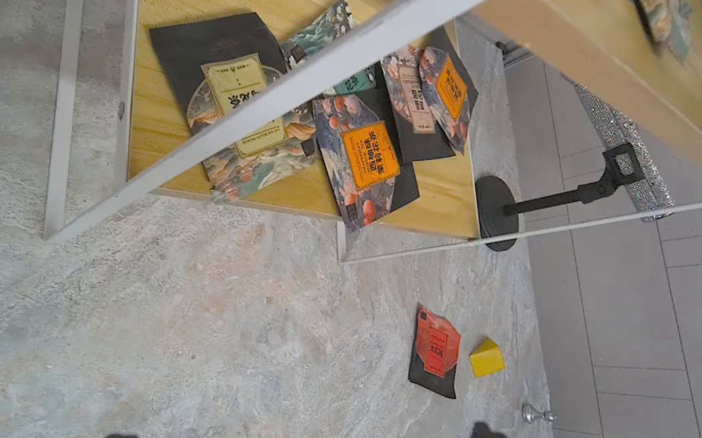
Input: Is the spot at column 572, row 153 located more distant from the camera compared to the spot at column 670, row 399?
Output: Yep.
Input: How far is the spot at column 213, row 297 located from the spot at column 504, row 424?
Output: About 46.8 cm.
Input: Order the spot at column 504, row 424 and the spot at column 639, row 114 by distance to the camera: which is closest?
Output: The spot at column 639, row 114.
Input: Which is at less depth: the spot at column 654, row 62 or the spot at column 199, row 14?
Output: The spot at column 654, row 62.
